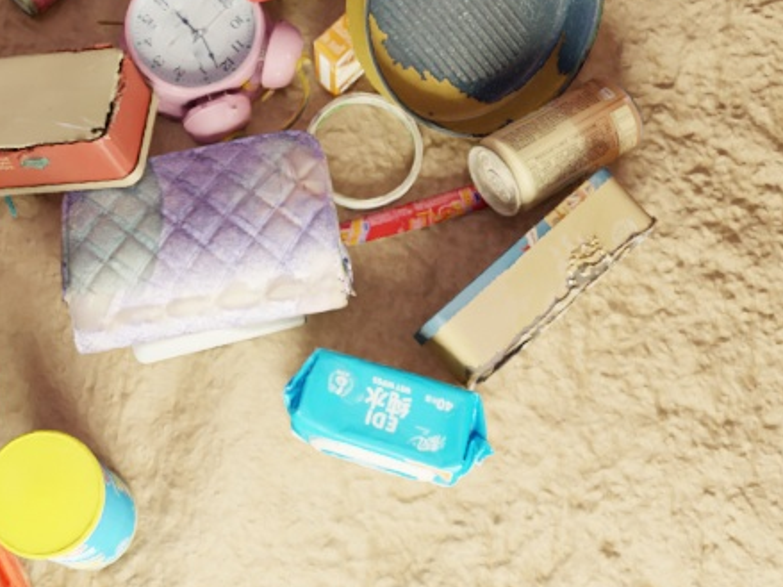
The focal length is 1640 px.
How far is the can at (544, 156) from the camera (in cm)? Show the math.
Edges: (474, 189), (634, 102)
Physical size ≈ 12.7 cm
Size in pixels = sqrt((634 - 474)^2 + (189 - 102)^2) = 182 px
Depth = focal length * physical size / size in pixels = 1640 * 12.7 / 182 = 114.4 cm
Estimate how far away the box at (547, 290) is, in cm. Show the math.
Edges: (447, 358), (629, 194)
Physical size ≈ 16.7 cm
Size in pixels = sqrt((629 - 447)^2 + (358 - 194)^2) = 245 px
Depth = focal length * physical size / size in pixels = 1640 * 16.7 / 245 = 111.8 cm
